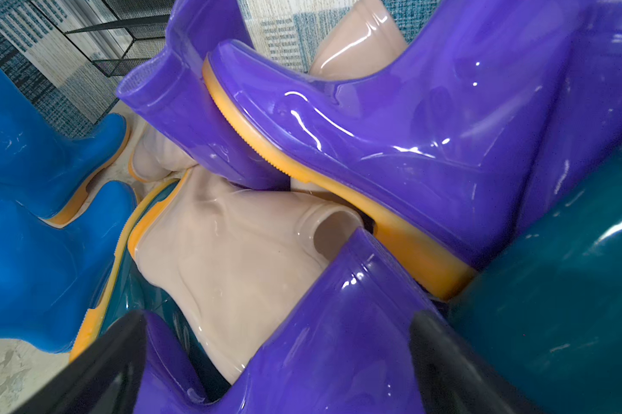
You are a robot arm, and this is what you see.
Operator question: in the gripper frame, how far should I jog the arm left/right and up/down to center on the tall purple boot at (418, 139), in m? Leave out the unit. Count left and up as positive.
(-0.080, 0.026)

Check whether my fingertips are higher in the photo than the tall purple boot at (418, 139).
no

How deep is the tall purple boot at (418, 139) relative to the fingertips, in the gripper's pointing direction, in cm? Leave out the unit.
9.5

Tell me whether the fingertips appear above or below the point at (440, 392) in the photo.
above

